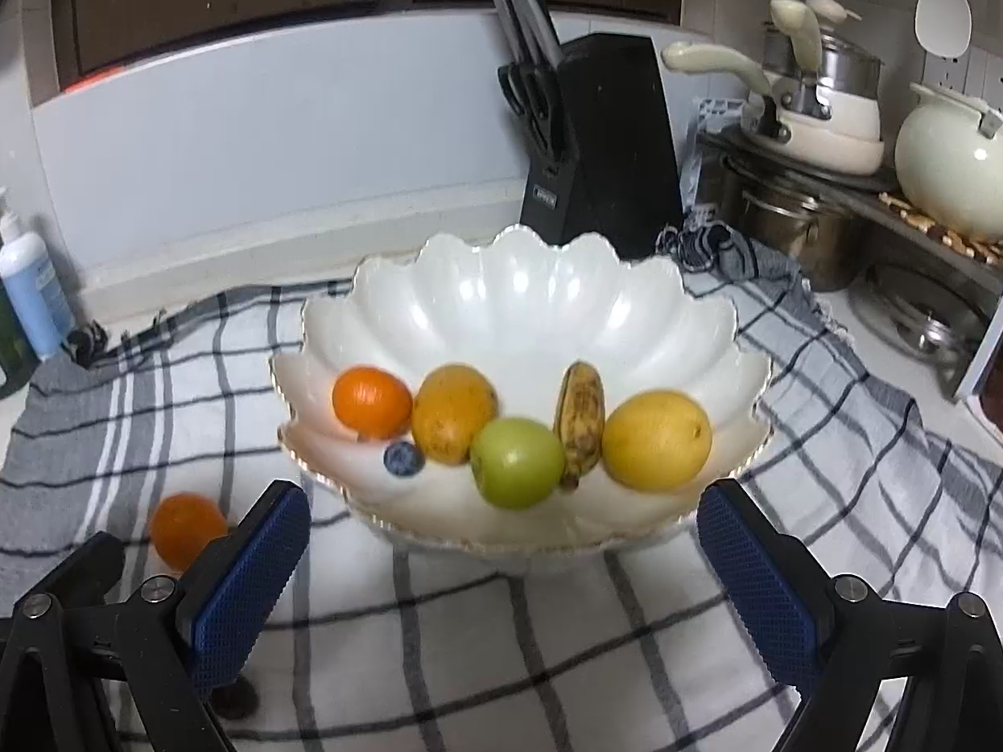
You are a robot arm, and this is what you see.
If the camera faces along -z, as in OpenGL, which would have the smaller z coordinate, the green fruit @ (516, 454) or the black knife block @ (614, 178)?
the black knife block

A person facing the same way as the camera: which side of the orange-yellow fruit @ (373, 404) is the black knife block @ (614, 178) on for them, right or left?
right

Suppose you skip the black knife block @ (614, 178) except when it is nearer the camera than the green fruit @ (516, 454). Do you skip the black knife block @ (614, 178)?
yes

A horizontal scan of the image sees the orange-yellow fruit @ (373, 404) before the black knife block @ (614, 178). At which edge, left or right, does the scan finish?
right

